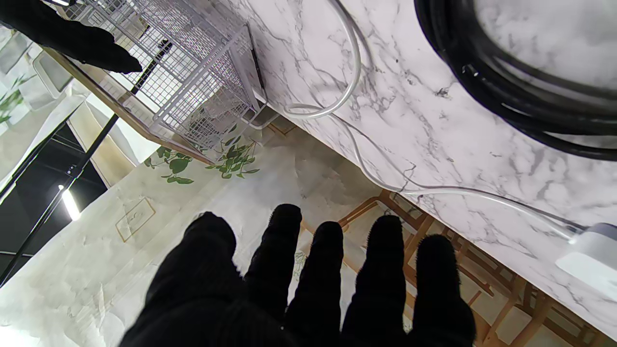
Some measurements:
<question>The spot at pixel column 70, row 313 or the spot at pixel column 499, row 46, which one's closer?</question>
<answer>The spot at pixel column 499, row 46</answer>
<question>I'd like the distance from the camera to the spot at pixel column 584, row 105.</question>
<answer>Roughly 12.4 cm</answer>
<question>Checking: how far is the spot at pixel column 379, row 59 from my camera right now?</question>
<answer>Roughly 20.3 cm</answer>
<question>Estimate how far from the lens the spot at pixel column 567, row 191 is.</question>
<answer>Roughly 17.7 cm</answer>
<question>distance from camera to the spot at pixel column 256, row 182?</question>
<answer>Roughly 79.9 cm</answer>
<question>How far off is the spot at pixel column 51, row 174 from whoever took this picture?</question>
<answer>Roughly 296.3 cm</answer>
